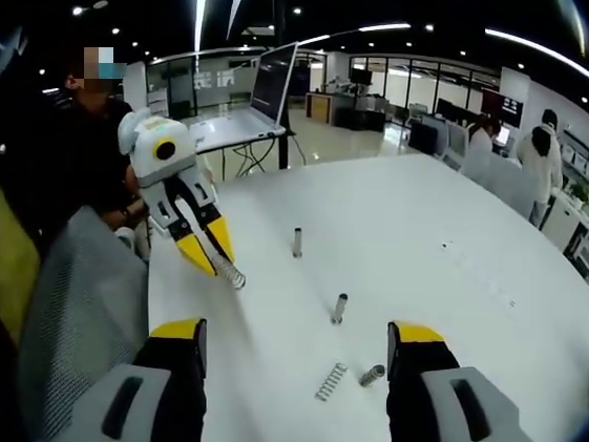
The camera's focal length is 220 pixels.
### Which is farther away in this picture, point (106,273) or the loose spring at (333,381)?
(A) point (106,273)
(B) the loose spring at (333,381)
(A) point (106,273)

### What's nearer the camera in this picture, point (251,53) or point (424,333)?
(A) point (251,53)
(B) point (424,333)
(B) point (424,333)

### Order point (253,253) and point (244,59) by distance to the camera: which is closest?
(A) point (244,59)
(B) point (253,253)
(B) point (253,253)

